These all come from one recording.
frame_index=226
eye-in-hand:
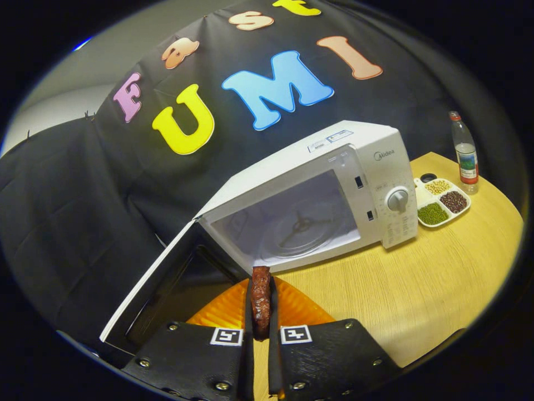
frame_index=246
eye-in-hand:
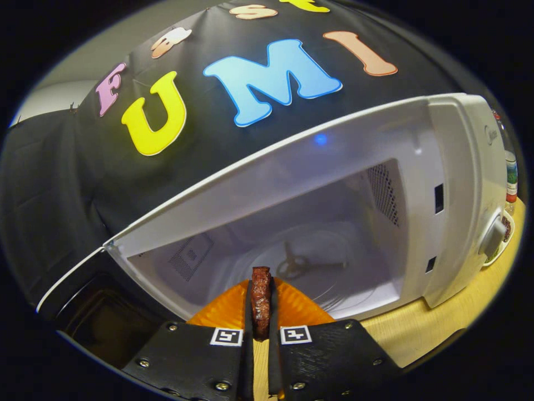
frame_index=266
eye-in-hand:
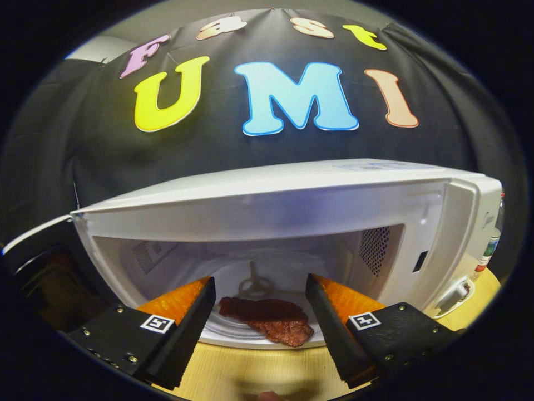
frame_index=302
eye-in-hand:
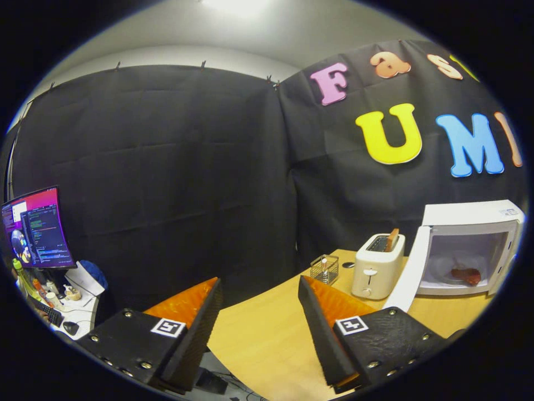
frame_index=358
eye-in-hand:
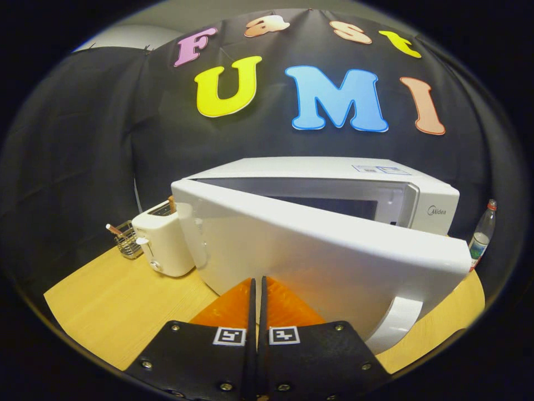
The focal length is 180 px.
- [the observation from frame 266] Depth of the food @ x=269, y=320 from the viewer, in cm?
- roughly 16.1 centimeters
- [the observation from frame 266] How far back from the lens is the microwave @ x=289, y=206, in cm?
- roughly 8.1 centimeters
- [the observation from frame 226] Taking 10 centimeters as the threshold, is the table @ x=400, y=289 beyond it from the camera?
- yes
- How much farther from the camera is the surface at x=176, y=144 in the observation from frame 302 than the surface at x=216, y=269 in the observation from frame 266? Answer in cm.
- 41.5 centimeters
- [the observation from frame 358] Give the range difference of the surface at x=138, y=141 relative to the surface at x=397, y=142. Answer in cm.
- roughly 25.6 centimeters
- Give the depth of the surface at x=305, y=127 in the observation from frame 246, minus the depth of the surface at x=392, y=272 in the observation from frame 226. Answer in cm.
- 21.8 centimeters
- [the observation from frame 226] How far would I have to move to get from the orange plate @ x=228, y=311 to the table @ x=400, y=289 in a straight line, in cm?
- roughly 27.0 centimeters
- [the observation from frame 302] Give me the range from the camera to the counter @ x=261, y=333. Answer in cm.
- roughly 33.5 centimeters
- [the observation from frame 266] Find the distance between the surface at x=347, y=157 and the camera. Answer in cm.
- roughly 46.6 centimeters
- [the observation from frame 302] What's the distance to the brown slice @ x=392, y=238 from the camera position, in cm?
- roughly 41.9 centimeters
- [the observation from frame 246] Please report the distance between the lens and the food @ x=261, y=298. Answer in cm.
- roughly 9.6 centimeters
